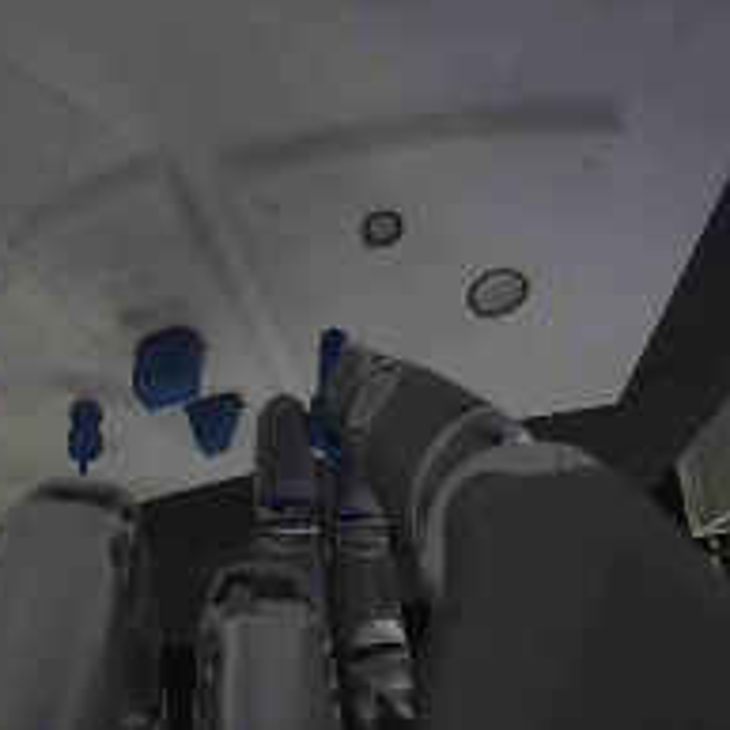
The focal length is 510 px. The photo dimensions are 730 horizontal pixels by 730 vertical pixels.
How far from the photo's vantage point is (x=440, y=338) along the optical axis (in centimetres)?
20.5

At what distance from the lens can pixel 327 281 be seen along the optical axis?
17.6 centimetres

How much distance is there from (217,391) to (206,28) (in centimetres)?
12.2

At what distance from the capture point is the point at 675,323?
0.219 meters

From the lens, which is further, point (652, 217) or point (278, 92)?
point (652, 217)

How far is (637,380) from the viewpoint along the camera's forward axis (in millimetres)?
258

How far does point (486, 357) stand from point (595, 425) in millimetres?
125

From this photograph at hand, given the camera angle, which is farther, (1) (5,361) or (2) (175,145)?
(1) (5,361)

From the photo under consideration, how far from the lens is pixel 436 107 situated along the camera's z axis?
5.31 inches

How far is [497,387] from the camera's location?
24.2cm

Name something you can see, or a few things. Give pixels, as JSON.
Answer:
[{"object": "small blue peg", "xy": [330, 346]}]

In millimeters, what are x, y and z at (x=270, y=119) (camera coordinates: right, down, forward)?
(-26, -53, 135)

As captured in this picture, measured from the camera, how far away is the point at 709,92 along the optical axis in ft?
0.423

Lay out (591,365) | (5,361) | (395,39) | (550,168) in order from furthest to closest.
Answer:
(591,365), (5,361), (550,168), (395,39)

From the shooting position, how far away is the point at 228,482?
0.972ft

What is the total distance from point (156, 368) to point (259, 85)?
86 millimetres

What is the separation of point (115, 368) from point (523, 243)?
0.155 m

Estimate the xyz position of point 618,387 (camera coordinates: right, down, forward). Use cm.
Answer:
(13.9, 0.4, 26.1)
